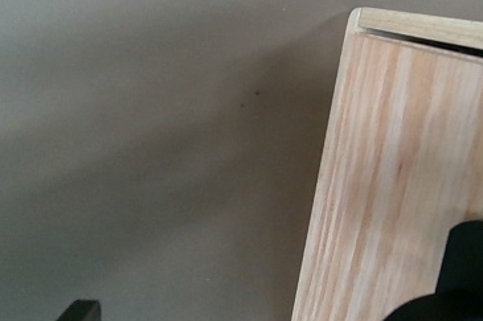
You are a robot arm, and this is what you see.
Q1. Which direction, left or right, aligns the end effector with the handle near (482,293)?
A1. My answer: right.

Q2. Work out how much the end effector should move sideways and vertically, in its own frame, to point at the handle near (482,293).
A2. The gripper should go 91 mm right and 24 mm down.

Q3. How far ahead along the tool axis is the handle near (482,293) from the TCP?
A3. Roughly 37 mm.

